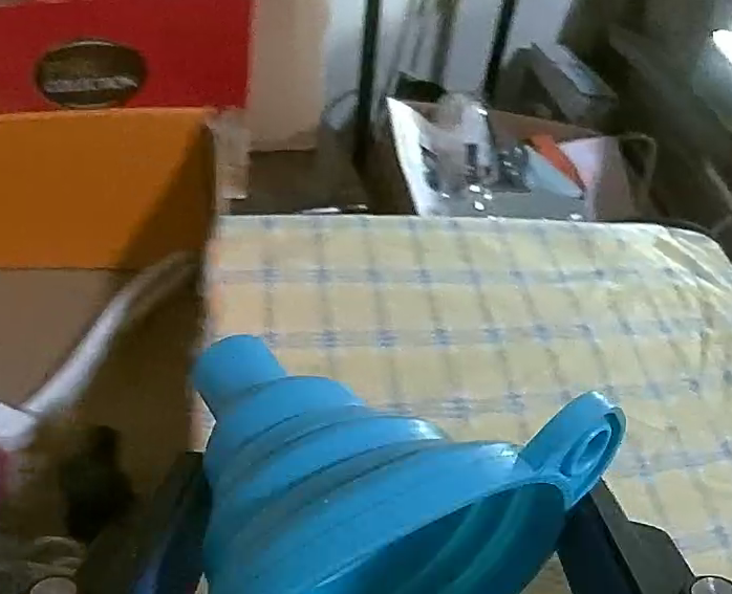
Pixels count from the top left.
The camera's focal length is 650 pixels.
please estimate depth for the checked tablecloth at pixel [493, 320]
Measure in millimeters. 351 mm.
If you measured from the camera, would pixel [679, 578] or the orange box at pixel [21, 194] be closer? Pixel [679, 578].
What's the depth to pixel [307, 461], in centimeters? 8.9 cm.
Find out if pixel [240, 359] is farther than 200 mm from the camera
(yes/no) No.
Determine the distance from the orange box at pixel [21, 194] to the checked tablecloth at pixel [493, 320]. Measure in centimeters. 26.1 cm.
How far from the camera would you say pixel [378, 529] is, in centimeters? 7.1 cm.
